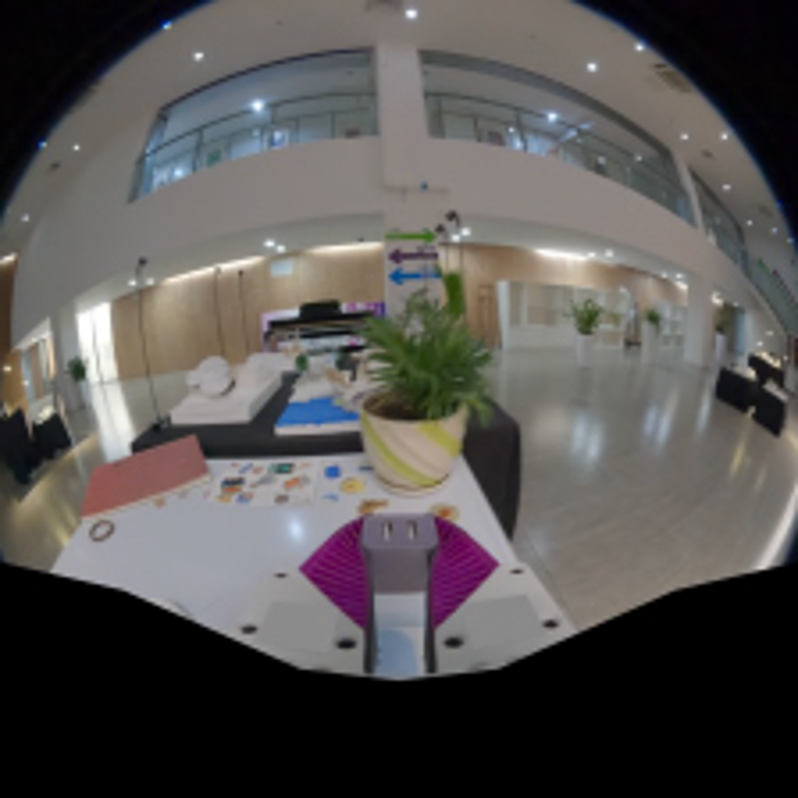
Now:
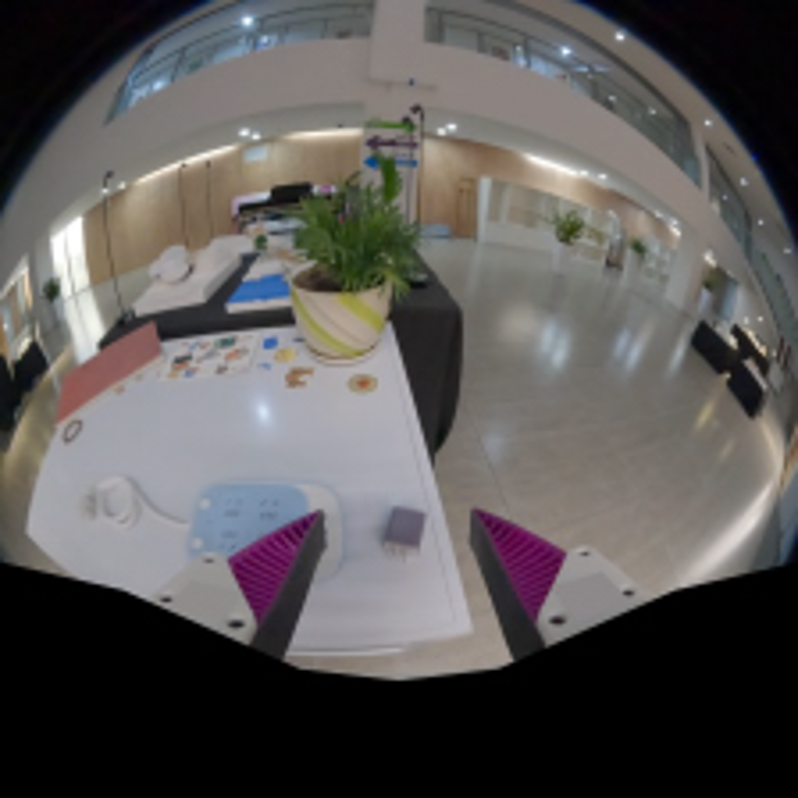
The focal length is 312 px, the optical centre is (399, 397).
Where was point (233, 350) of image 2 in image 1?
[291, 478]
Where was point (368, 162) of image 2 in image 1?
[393, 276]
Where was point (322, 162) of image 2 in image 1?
[346, 278]
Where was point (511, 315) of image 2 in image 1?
[546, 418]
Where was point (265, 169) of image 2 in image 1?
[291, 284]
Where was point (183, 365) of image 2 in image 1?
[234, 488]
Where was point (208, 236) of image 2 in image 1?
[244, 351]
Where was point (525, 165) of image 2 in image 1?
[537, 261]
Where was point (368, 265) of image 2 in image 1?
[447, 390]
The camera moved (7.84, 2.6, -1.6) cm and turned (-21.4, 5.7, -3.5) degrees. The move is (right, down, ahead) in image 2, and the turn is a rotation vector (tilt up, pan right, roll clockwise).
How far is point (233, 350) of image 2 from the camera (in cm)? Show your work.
Match in image 1: (291, 478)
Lens distortion: too large to triangulate
Estimated depth ~ 59.4 cm
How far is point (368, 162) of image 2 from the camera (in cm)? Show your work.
Match in image 1: (393, 276)
Lens distortion: too large to triangulate
Estimated depth ~ 266.9 cm
